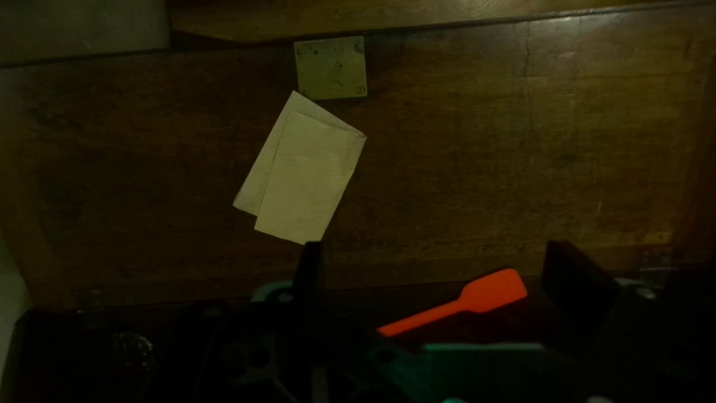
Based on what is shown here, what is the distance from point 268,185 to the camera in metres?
0.52

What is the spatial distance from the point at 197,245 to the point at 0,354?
1.036 feet

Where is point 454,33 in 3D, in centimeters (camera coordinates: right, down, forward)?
(10.6, -19.2, 46.2)

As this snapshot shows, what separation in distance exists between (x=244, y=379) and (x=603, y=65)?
518 millimetres

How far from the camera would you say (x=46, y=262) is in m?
0.58

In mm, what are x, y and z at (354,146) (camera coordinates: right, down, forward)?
(-6, -70, 503)

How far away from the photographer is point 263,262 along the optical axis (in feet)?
1.88

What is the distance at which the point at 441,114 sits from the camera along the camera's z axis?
49.4 centimetres

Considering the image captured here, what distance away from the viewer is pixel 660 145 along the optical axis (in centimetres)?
50.6

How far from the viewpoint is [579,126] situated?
49.8cm

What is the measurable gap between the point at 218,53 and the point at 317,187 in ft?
0.64

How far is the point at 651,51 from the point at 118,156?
648 mm

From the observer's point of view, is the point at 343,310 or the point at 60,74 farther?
the point at 343,310

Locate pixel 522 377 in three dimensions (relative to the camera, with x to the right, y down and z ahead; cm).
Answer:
(3.4, 3.7, 8.7)

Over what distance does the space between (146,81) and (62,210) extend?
8.73 inches

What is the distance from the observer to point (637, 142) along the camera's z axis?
1.657 ft

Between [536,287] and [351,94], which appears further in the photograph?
[536,287]

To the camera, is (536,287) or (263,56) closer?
(263,56)

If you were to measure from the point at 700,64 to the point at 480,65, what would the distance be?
0.826 ft

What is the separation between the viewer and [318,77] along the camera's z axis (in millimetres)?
481

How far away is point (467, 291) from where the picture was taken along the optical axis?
1.899 ft
